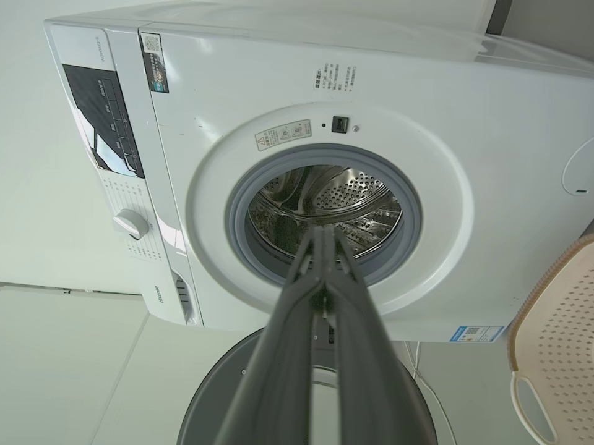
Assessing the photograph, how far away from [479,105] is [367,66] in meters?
0.155

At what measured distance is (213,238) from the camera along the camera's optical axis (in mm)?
563

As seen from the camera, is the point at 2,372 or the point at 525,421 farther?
the point at 2,372

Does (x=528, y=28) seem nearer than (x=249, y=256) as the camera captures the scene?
No

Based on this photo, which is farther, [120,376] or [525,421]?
[120,376]

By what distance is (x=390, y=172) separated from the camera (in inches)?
18.15

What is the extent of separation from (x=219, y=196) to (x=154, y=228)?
140 millimetres

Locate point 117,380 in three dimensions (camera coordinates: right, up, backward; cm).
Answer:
(-70.0, -61.8, -122.8)

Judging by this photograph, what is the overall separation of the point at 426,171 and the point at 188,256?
0.440 m

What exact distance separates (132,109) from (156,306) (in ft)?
1.471

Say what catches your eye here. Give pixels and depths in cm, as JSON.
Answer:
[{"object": "grey disc", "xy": [218, 396], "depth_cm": 58.6}]

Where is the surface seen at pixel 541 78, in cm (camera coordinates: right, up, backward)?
(30.1, 17.8, -34.7)

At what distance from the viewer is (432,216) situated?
0.507 metres

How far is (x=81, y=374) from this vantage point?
1.240 m

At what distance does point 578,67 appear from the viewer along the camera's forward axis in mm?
394

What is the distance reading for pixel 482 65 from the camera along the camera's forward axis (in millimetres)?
345

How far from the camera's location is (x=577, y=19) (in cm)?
55.0

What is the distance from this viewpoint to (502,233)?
50.2cm
